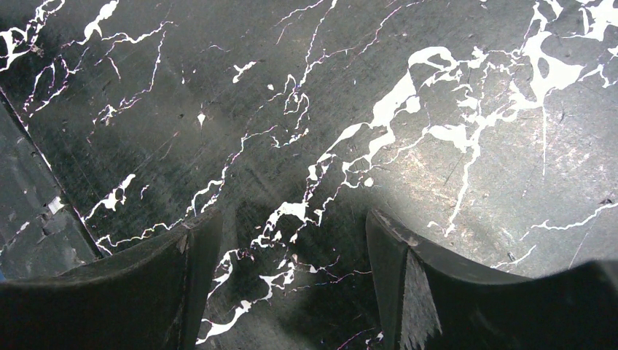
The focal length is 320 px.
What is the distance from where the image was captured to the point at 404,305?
9.3 centimetres

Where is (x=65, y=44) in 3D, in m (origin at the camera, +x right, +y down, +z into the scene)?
(-0.156, -0.085, 0.199)

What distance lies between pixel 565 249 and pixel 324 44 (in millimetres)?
148

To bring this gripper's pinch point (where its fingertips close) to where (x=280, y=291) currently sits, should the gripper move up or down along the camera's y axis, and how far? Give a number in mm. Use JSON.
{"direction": "down", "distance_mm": 40}

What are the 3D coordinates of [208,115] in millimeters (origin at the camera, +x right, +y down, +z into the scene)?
(-56, -35, 175)

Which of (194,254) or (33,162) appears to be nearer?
(194,254)

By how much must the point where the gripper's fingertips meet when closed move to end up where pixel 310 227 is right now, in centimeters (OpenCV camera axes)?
(0.8, 0.7, 1.0)

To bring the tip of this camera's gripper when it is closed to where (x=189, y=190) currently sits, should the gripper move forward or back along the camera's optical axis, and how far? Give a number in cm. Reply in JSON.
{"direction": "forward", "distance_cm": 2.5}

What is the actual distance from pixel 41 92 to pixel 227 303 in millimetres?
180

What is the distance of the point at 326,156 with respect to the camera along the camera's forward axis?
0.527 feet

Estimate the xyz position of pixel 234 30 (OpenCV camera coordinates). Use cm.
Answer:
(-4.2, -8.2, 17.5)

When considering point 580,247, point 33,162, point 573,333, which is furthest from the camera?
point 33,162

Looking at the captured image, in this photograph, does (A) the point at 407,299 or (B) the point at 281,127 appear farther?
(B) the point at 281,127

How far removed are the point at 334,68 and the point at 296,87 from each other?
0.86 inches

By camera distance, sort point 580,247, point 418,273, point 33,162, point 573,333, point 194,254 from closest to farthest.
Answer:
point 573,333 < point 418,273 < point 194,254 < point 580,247 < point 33,162

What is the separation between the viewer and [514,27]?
14.7 cm

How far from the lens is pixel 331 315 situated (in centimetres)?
15.5

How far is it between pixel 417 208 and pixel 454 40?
0.083 meters

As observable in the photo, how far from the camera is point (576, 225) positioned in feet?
0.448

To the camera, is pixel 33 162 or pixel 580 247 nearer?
pixel 580 247

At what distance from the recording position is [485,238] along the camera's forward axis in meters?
0.143

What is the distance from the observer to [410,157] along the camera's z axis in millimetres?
152

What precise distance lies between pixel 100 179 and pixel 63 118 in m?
0.049

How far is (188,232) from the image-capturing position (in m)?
0.109

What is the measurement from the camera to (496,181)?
14.4 cm

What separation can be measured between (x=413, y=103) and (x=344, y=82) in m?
0.036

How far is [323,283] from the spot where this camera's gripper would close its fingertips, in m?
0.038
